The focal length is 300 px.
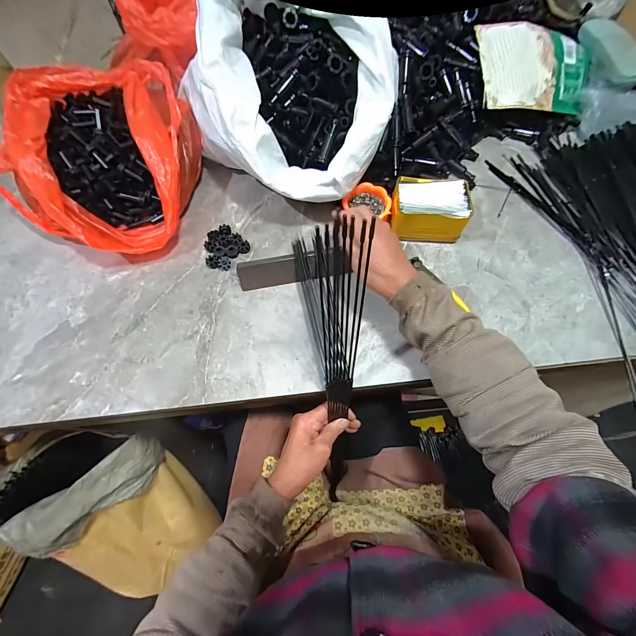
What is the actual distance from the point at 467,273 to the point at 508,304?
74 millimetres

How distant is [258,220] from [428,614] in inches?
19.92

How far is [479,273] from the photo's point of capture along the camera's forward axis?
0.47 metres

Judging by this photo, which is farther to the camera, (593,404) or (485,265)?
(593,404)

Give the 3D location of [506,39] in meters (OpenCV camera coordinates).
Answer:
(0.350, -0.516, 0.557)

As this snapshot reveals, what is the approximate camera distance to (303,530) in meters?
0.45

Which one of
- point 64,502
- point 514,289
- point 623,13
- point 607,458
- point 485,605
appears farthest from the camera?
point 623,13

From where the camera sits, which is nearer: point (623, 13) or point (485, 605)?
point (485, 605)

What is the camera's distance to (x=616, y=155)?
516mm

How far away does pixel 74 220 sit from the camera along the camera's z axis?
427 mm

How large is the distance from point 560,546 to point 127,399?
458mm

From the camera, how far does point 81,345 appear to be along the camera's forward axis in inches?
16.31

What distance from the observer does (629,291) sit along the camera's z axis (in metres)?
0.46

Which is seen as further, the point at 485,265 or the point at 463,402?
the point at 485,265

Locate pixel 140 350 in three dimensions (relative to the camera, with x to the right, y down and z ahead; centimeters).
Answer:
(-24.2, 4.4, 41.1)

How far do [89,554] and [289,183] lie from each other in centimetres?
88.9

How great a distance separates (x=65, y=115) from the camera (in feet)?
1.60

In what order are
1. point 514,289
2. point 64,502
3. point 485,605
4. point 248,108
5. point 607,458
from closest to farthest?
point 485,605, point 607,458, point 248,108, point 514,289, point 64,502

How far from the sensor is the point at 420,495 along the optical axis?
472 mm

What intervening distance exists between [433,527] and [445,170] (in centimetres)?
59.5

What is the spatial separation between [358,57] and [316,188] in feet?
0.64

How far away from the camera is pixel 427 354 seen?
357mm

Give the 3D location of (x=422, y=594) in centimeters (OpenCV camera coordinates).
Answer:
(7.8, 20.5, 22.4)
